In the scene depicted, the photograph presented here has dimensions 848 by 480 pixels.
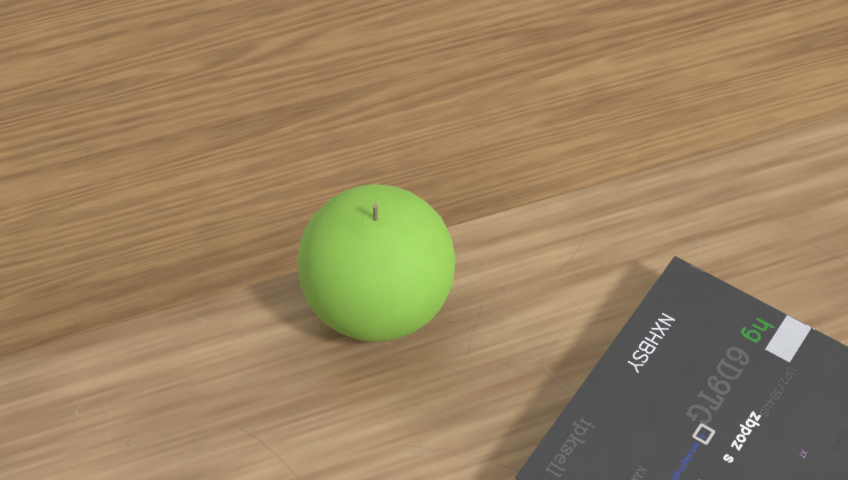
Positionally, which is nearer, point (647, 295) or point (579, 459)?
point (579, 459)

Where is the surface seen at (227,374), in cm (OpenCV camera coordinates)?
(-9.8, 6.7, 73.9)

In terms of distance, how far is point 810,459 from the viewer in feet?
2.25

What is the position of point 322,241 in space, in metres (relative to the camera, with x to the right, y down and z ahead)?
(-0.049, 0.001, 0.710)

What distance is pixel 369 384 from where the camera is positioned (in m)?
0.74

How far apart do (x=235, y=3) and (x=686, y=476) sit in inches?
64.47

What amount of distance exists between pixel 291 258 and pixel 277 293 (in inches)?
45.48

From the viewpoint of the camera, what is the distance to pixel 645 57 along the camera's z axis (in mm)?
2145

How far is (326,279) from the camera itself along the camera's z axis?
0.71 meters

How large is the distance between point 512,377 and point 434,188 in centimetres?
126.1

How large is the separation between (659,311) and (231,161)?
52.99 inches

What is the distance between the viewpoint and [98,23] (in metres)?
2.17

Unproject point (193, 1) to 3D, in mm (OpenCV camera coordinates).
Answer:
(-343, -355, 2199)

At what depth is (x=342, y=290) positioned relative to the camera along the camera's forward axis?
2.307 ft

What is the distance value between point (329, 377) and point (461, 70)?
1.42 meters

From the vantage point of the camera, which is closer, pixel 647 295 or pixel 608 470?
pixel 608 470

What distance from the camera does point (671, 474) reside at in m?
0.68

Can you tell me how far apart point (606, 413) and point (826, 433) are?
0.10m

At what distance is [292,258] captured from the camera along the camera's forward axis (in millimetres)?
1920

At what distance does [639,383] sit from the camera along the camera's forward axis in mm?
708
